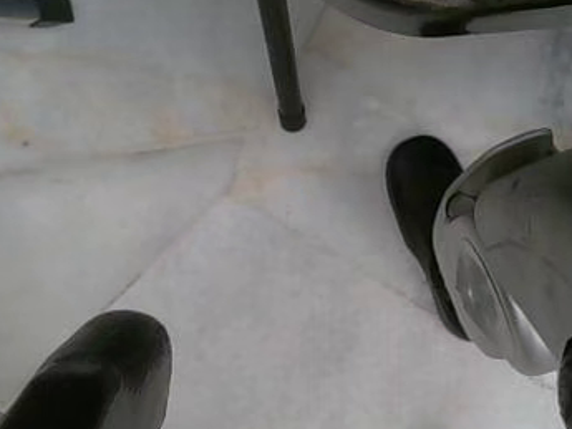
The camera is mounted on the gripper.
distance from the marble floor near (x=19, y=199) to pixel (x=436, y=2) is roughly 544 millimeters
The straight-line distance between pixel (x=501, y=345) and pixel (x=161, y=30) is 417 millimeters.
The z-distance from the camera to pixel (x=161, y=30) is 626 millimeters.
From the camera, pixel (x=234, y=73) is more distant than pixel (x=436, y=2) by 424 millimeters.
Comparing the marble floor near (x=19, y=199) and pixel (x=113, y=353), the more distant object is the marble floor near (x=19, y=199).
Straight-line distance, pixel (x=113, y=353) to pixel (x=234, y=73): 561 millimeters.
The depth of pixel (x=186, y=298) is 644 millimeters.
